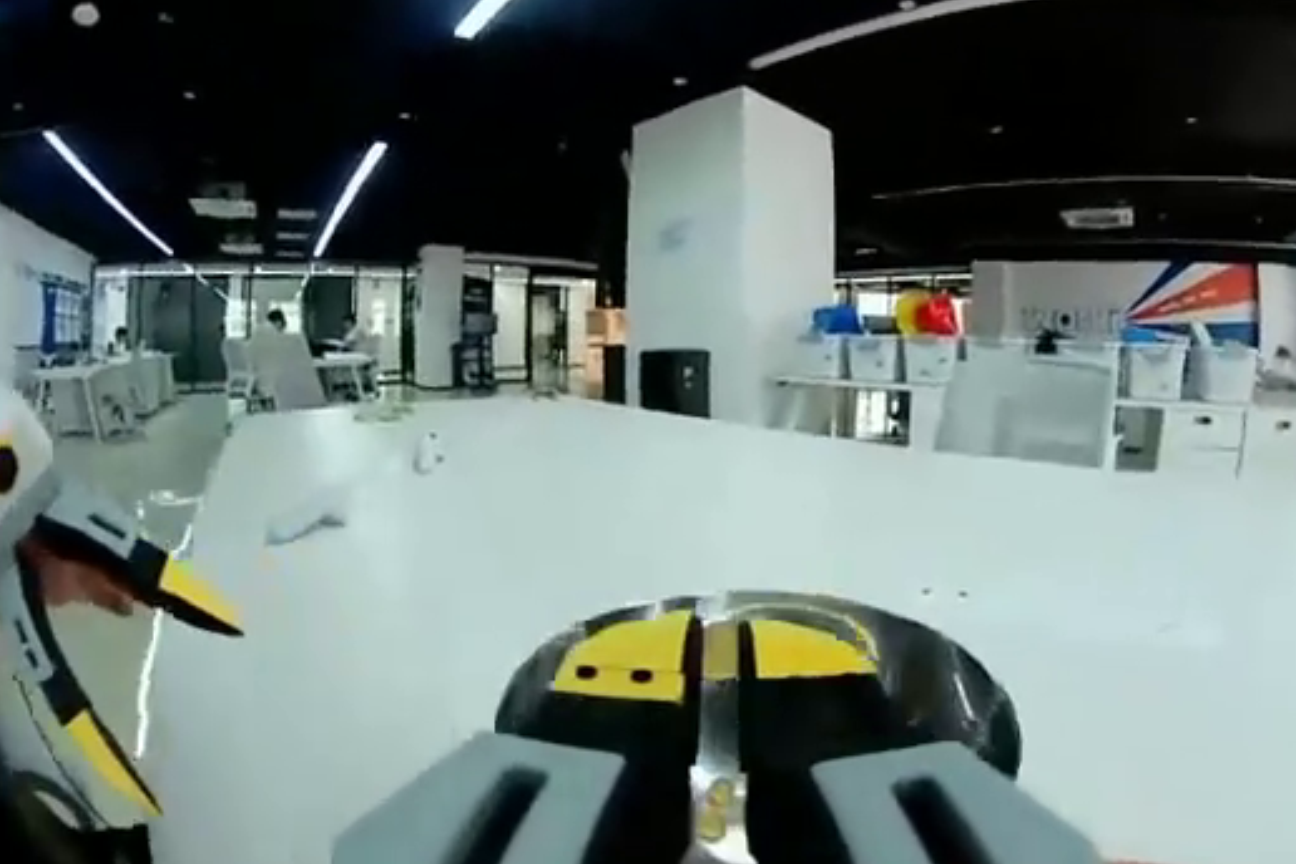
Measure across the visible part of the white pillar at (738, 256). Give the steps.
Physical size ≈ 140.1 cm
Edge pixels: (629, 256), (832, 256)
Size in the image = 832 − 629 = 203 px
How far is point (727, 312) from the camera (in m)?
3.049
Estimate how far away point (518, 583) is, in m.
0.433
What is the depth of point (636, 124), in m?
3.674
